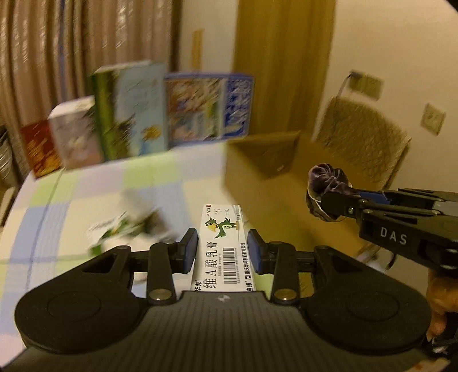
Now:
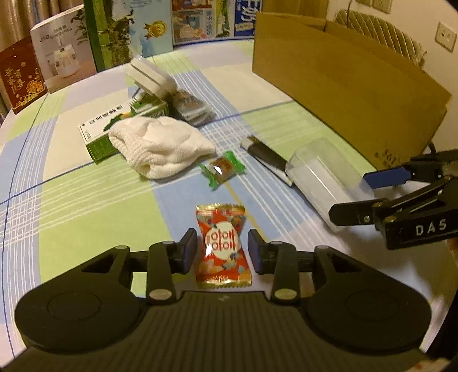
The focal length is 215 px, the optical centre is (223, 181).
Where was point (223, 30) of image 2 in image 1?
[212, 132]
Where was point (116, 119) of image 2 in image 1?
[109, 232]
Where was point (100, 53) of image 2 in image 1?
[106, 148]
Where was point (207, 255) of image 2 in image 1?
hidden
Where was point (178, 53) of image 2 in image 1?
[169, 155]
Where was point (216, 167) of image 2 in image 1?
hidden
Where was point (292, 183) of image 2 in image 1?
hidden
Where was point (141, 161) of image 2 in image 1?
hidden
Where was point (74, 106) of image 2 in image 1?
[82, 197]
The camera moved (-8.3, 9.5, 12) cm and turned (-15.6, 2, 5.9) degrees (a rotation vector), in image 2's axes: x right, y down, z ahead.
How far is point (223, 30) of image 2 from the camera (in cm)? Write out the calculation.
Same point in image 1: (212, 132)
Lens distortion: too large to triangulate
Depth ≈ 49.8 cm
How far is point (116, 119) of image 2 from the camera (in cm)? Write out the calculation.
Same point in image 1: (109, 232)
Lens distortion: too large to triangulate
Depth ≈ 22.9 cm
